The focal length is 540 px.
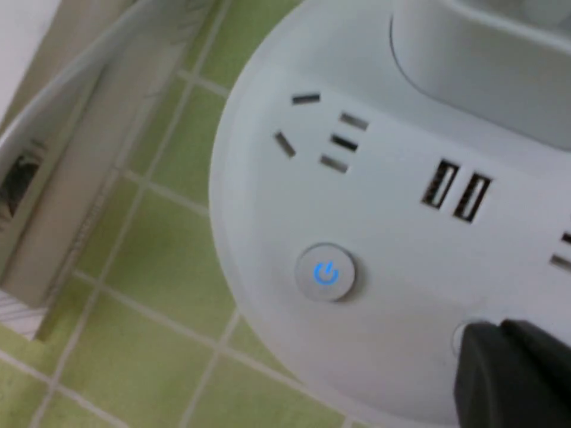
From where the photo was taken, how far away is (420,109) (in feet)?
0.448

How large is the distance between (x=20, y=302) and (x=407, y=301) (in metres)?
0.126

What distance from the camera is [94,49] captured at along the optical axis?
0.144 meters

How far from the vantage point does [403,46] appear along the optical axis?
0.412 feet

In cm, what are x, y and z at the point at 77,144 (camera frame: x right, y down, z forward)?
(-6.7, -2.2, 17.7)

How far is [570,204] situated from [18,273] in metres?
0.165

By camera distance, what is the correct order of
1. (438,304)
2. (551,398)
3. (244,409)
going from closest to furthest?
(551,398) < (438,304) < (244,409)

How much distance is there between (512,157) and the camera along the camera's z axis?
0.133 m

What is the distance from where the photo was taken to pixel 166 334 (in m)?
0.178

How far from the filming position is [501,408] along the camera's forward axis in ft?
0.270

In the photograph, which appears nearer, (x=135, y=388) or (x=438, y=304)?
(x=438, y=304)

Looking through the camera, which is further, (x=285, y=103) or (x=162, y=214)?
(x=162, y=214)

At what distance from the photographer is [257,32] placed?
0.573 feet

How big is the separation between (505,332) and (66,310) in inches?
5.60

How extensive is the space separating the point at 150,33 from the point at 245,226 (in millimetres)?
76

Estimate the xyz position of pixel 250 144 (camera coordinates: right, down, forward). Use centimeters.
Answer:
(-0.9, -1.8, 14.4)

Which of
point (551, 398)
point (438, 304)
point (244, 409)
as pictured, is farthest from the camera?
point (244, 409)

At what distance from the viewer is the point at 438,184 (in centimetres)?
13.6

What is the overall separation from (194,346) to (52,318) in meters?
0.050

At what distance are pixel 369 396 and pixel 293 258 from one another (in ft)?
0.136

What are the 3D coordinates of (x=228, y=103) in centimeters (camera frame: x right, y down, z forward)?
(-1.5, -3.0, 14.8)

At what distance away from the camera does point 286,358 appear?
14.5 centimetres

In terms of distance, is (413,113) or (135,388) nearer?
(413,113)
